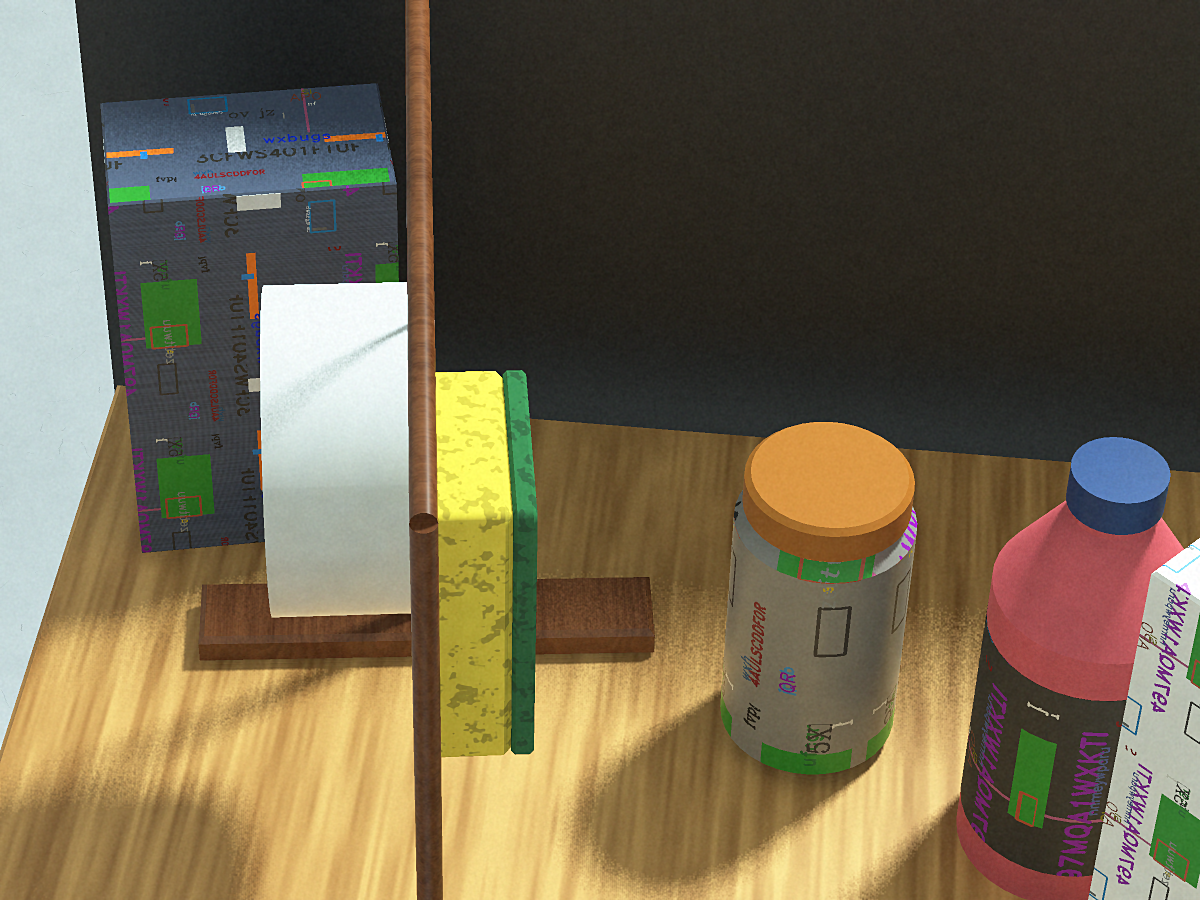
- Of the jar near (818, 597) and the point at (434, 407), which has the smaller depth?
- The point at (434, 407)
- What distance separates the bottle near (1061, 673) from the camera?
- 979 mm
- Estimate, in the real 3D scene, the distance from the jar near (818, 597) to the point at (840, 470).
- 42 mm
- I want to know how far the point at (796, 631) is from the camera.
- 1037 mm
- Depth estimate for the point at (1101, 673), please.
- 974 mm
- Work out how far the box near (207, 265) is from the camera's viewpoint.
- 1078 mm
